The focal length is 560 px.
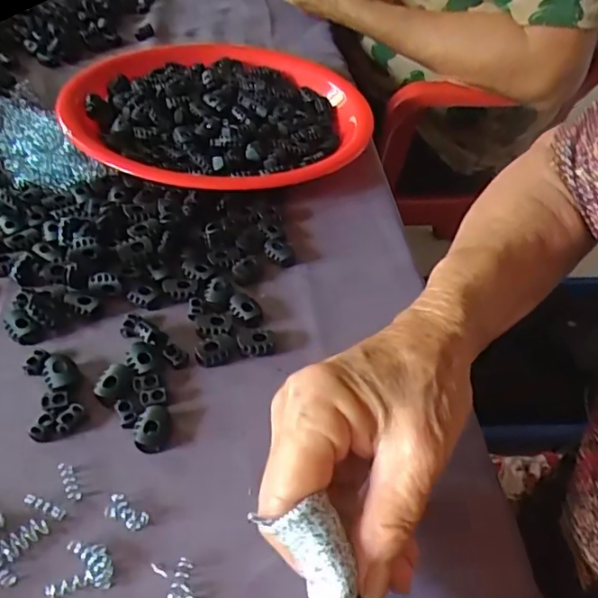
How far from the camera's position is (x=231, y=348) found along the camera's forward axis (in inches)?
12.30

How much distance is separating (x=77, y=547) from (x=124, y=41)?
1.773 feet

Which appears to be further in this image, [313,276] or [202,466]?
[313,276]

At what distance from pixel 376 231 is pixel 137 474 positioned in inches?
9.37

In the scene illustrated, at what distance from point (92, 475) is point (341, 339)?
154 mm

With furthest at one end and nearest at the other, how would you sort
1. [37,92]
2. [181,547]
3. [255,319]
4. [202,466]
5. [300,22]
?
1. [300,22]
2. [37,92]
3. [255,319]
4. [202,466]
5. [181,547]

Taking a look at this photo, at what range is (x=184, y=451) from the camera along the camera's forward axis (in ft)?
0.892

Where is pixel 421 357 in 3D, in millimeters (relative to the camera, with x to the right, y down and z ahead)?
(48, 23, 215)

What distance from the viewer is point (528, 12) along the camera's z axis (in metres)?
0.525

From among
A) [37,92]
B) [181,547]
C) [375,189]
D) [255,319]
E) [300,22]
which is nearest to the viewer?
[181,547]

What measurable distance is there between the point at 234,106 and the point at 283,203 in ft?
0.391

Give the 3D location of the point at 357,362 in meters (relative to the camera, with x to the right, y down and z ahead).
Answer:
(0.022, 0.024, 0.210)

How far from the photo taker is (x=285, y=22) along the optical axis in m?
0.641

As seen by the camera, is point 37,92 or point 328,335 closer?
point 328,335

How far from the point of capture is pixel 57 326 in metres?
0.315

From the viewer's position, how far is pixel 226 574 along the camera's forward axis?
9.16 inches

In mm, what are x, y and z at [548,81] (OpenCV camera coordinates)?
(246, -214, 548)

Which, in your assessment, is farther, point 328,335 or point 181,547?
point 328,335

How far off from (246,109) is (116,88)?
0.116m

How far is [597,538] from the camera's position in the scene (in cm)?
24.7

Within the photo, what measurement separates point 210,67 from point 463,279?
0.382 meters

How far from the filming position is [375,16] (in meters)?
0.622

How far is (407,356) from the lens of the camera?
0.709 ft
